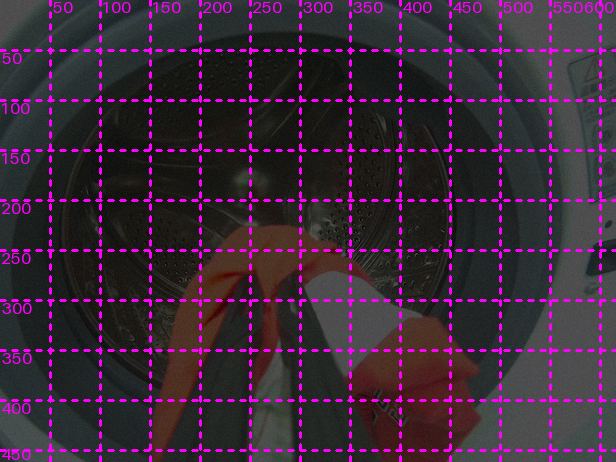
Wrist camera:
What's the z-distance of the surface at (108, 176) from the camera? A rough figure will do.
405mm.
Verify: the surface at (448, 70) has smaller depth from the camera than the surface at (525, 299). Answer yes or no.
Yes.
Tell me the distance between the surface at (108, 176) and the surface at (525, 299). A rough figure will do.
471mm.
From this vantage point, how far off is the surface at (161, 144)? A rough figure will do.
413mm.
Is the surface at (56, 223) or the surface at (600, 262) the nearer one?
The surface at (56, 223).
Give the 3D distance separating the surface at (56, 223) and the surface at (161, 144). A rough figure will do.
268mm.
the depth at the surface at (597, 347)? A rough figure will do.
234mm.
